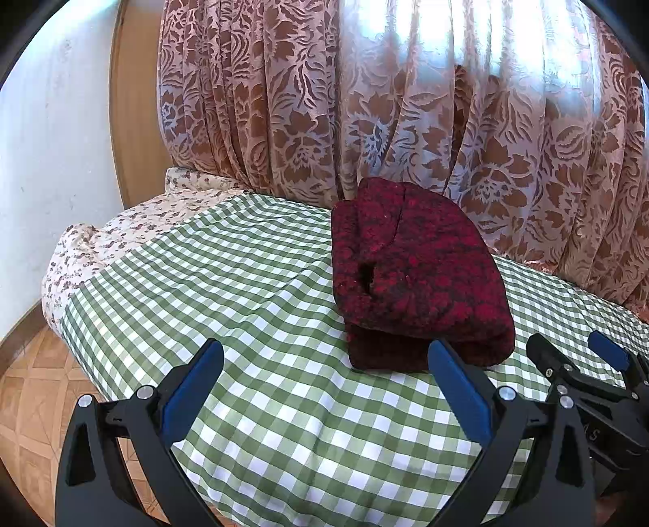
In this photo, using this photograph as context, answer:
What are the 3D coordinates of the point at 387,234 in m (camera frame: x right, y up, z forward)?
(0.067, 0.039, 0.260)

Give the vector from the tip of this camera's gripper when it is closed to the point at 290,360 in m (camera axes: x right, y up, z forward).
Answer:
(-0.035, -0.060, 0.119)

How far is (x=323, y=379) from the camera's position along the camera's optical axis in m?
0.227

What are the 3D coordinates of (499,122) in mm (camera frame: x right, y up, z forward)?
(346, 295, 334)

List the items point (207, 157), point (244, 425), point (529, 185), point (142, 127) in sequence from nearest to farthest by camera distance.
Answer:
point (244, 425), point (529, 185), point (207, 157), point (142, 127)

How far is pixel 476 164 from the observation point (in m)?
0.425

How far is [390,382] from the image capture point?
22.8 centimetres

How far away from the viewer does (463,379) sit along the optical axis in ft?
0.246

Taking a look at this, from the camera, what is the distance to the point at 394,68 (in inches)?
13.48

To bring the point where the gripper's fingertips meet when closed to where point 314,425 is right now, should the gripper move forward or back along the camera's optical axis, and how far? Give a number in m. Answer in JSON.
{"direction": "forward", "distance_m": 0.055}

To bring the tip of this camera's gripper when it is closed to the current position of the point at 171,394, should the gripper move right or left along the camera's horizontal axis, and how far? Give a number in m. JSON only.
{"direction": "left", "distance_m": 0.050}

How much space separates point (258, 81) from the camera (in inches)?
17.71

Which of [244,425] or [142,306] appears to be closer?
[244,425]

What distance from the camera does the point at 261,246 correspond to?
1.481 ft

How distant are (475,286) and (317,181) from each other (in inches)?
18.36

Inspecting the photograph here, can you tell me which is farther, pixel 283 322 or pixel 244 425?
pixel 283 322

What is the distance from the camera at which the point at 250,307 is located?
0.324 metres

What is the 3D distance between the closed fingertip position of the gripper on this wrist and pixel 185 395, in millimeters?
78

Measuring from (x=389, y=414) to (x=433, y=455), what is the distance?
0.061 m

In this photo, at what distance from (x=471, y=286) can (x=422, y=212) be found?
0.410 feet

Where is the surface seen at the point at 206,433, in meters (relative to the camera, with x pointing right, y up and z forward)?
(-0.107, -0.147, 0.172)

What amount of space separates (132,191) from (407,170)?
158.3 centimetres

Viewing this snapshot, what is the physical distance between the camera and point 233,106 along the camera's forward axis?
1.738 feet

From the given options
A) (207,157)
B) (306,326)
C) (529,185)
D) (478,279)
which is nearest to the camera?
(478,279)

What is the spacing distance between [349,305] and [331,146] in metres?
0.429

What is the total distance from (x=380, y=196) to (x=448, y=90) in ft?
0.934
